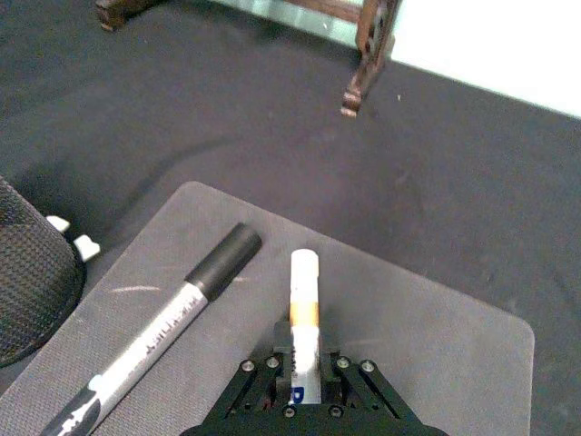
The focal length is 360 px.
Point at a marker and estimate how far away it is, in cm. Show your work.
Pixel: (305, 379)
Opposite edges: (291, 326), (318, 326)
Size in pixels = 318 - 291 = 27 px
Physical size ≈ 1.2 cm
Distance = focal length · physical size / size in pixels = 360 · 1.2 / 27 = 16.0 cm
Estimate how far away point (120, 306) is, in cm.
19.0
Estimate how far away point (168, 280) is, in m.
0.20
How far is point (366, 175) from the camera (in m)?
0.25
